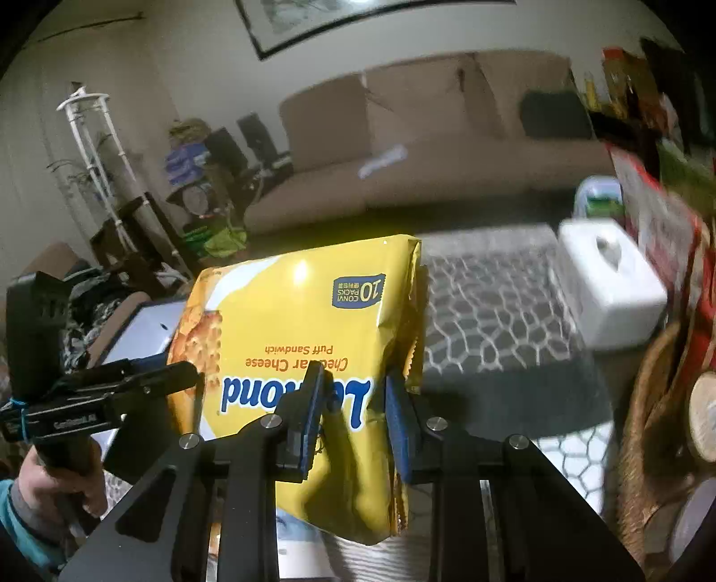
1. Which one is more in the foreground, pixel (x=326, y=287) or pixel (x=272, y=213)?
pixel (x=326, y=287)
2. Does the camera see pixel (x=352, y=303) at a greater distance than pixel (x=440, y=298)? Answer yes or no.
no
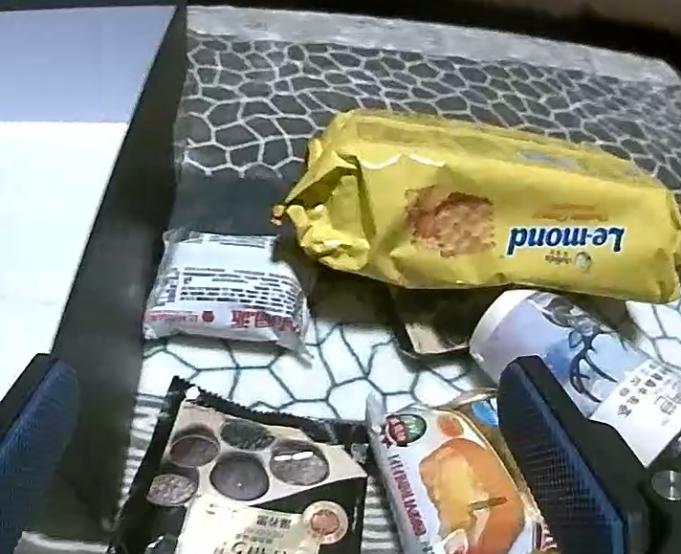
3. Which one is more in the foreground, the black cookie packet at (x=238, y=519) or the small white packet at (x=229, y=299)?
the black cookie packet
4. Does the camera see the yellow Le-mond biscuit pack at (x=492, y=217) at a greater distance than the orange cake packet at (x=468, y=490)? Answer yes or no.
yes
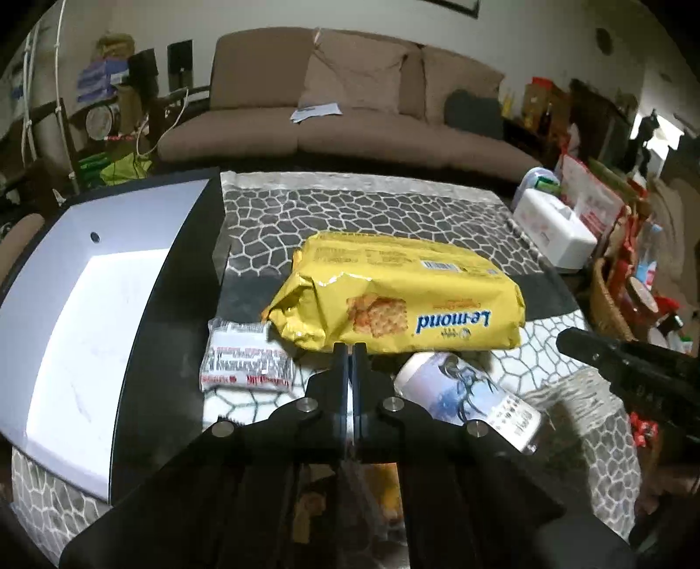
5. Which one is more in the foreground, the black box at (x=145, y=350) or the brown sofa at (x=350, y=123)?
the black box
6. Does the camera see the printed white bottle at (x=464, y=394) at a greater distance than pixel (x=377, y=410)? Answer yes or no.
yes
